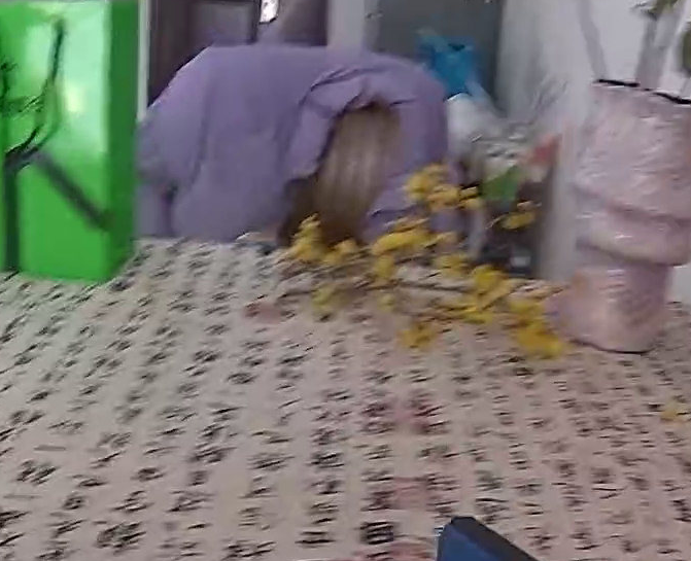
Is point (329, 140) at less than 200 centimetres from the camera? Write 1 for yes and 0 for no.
1

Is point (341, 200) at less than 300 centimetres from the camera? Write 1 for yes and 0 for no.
1

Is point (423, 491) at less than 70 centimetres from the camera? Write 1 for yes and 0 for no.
1

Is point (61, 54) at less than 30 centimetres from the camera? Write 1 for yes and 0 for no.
0

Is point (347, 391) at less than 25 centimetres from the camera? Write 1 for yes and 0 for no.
0

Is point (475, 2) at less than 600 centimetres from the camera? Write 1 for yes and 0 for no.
1

